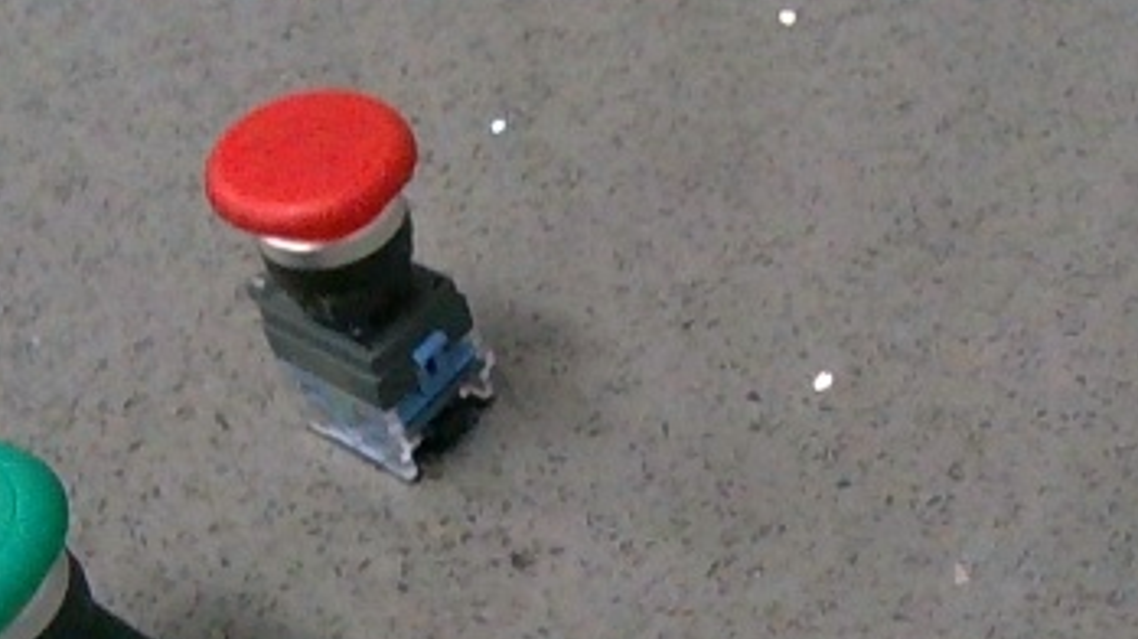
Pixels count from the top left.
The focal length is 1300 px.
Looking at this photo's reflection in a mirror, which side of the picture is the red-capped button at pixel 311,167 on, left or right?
Right

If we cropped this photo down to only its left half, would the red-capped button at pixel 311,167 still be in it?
Yes

